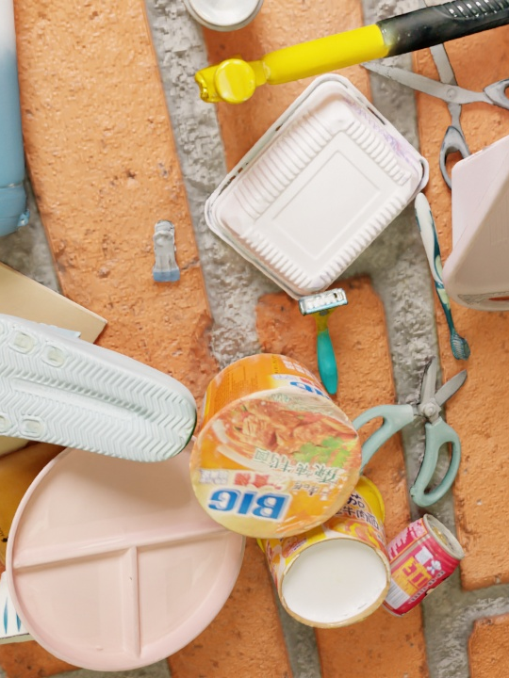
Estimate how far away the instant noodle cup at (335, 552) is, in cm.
85.7
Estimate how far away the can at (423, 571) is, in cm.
90.9
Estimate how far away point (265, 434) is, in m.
0.738
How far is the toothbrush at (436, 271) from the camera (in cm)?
79.4
